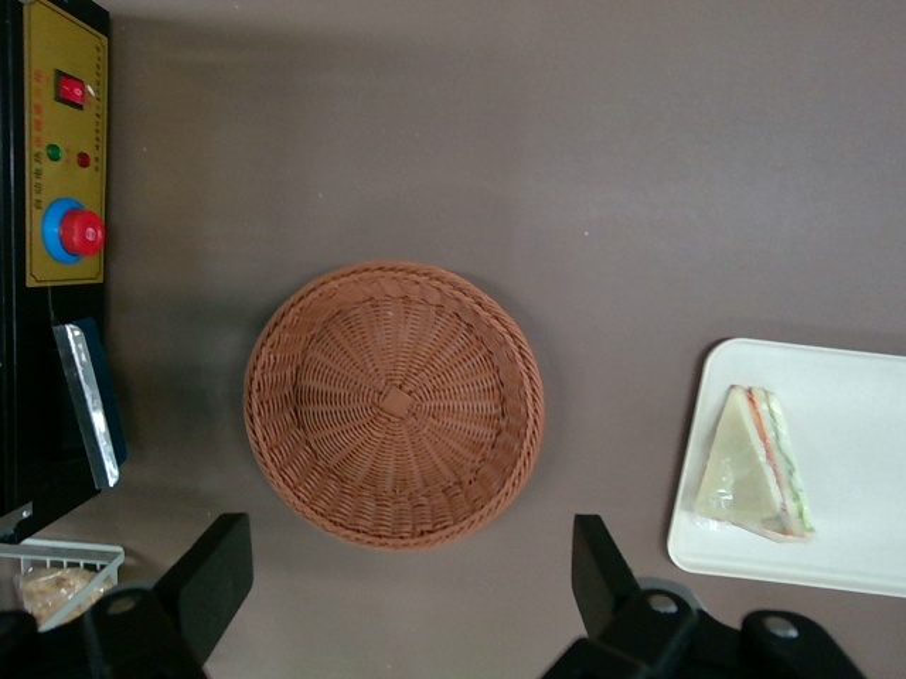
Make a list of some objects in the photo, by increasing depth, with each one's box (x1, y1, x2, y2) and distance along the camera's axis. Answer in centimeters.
1. wrapped triangle sandwich: [695, 385, 814, 542]; 52.7 cm
2. white rectangular tray: [668, 338, 906, 597]; 56.9 cm
3. round brown wicker basket: [245, 262, 544, 549]; 57.1 cm
4. white plastic basket: [0, 539, 125, 631]; 61.9 cm

